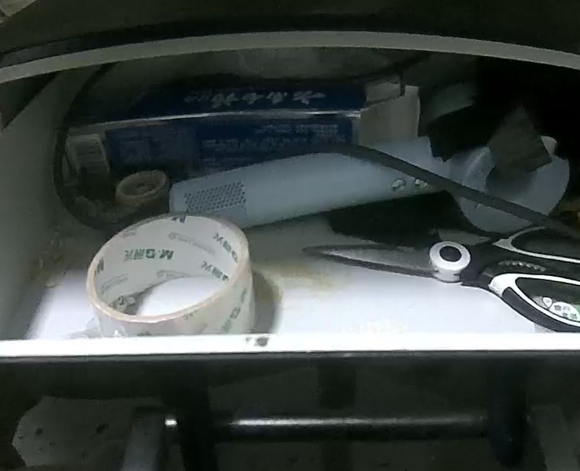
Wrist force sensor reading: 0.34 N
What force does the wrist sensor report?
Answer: 0.34 N
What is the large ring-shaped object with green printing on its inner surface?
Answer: It is a roll of adhesive tape.
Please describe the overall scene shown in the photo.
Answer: The photo shows an open drawer with a pale interior holding several household items. A roll of tape and a pair of black and white scissors lie towards the front, while a light blue device, a dark blue box and a dark cable are visible behind them. The surroundings are dim, and a horizontal metal bar can be seen below the drawer.
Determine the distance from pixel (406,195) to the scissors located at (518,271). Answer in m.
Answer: 0.092 metres
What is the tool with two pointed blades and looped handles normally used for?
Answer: Cutting materials such as paper
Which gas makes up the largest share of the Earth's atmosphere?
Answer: Nitrogen
